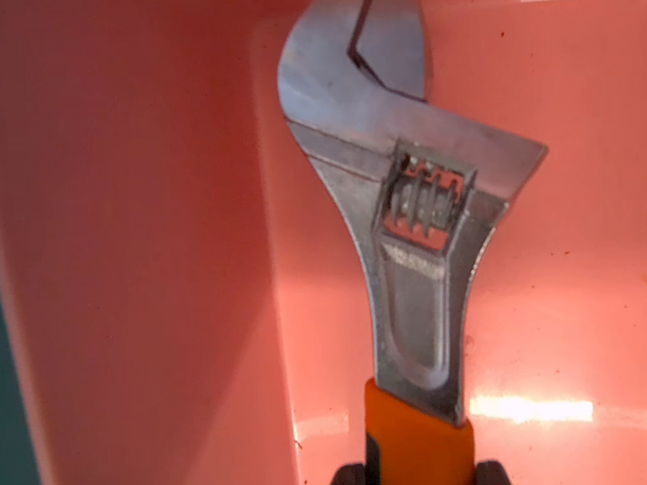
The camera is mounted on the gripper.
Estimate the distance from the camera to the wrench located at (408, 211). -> Close to 7.7 centimetres.
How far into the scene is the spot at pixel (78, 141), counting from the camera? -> The depth is 10.1 centimetres.
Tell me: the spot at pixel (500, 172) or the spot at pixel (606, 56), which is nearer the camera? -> The spot at pixel (500, 172), by the look of it.
